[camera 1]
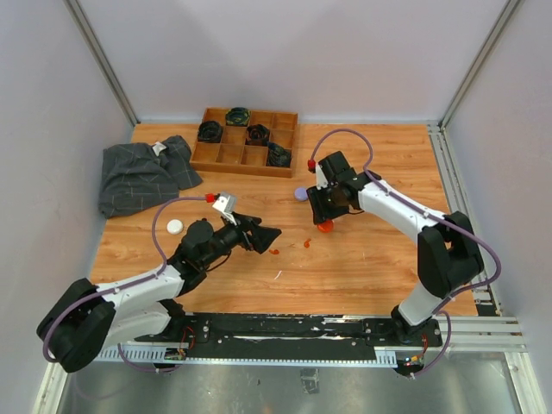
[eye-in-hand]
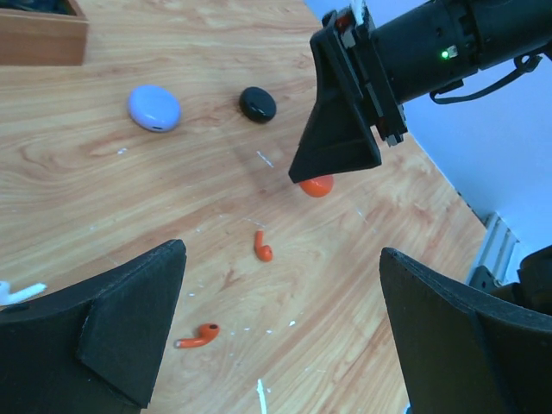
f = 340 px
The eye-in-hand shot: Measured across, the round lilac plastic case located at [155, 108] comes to 5 cm.
